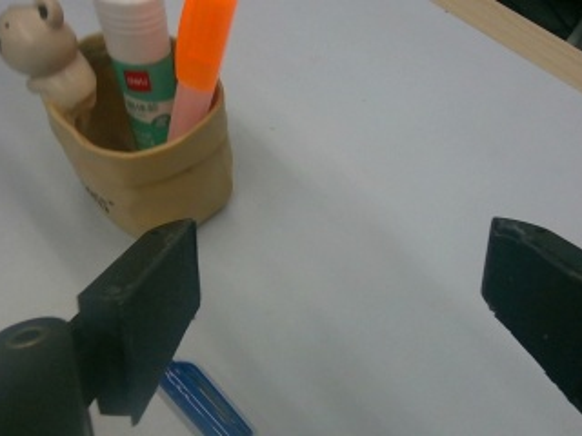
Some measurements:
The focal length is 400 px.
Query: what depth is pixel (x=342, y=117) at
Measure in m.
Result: Approximately 0.268 metres.
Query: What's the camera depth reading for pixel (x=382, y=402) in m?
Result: Close to 0.179 metres.
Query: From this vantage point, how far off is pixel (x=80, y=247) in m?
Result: 0.207 metres or so.
